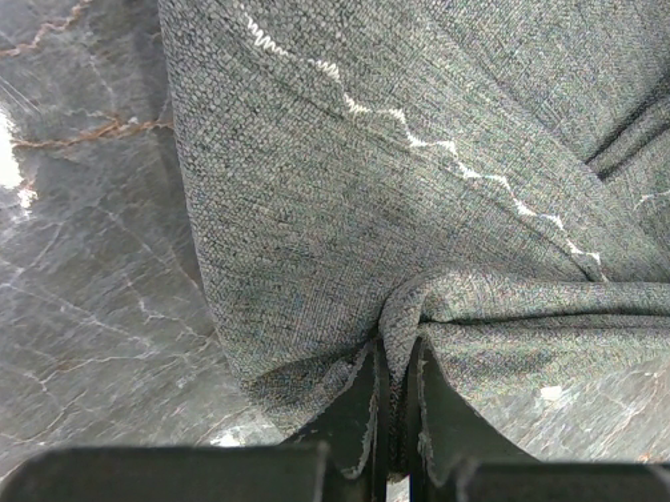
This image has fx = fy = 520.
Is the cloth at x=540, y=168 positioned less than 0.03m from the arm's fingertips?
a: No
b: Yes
a
